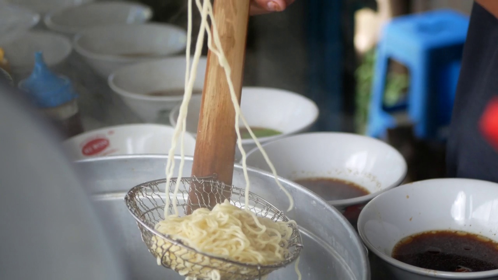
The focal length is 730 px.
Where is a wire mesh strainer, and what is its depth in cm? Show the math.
Pixel: (186, 254)
Endpoints: (127, 207), (296, 257)
Apparent size = √((296 − 127)² + (257 − 207)²) = 176 px
Actual size ≈ 16.5 cm
Distance = focal length × actual size ÷ apparent size = 730 × 16.5 ÷ 176 = 68.4 cm
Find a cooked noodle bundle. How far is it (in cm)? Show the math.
Pixel: (231, 234)
Endpoints: (156, 224), (286, 243)
Apparent size = √((286 − 156)² + (243 − 224)²) = 131 px
Actual size ≈ 12.4 cm
Distance = focal length × actual size ÷ apparent size = 730 × 12.4 ÷ 131 = 69.1 cm
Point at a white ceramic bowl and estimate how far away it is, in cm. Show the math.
Pixel: (336, 163)
Endpoints: (250, 151), (405, 175)
Apparent size = √((405 − 250)² + (175 − 151)²) = 157 px
Actual size ≈ 19.2 cm
Distance = focal length × actual size ÷ apparent size = 730 × 19.2 ÷ 157 = 89.3 cm
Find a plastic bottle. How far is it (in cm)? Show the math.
Pixel: (53, 97)
Endpoints: (35, 54), (78, 133)
Apparent size = √((78 − 35)² + (133 − 54)²) = 90 px
Actual size ≈ 10.8 cm
Distance = focal length × actual size ÷ apparent size = 730 × 10.8 ÷ 90 = 87.6 cm
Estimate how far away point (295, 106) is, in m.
1.02
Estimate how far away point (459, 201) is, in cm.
77.9
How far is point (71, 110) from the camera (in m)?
0.90
